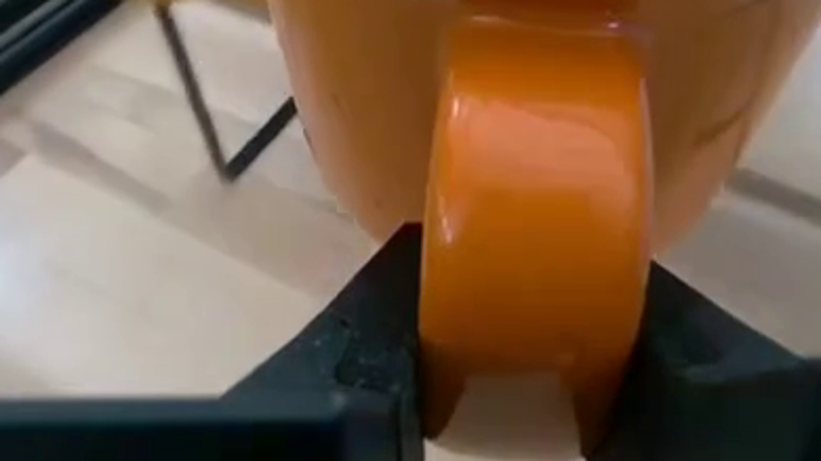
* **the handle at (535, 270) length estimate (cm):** 5.4
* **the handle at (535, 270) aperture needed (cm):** 2.4
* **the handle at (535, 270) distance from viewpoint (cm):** 7.0
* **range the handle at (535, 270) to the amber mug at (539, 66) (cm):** 2.5
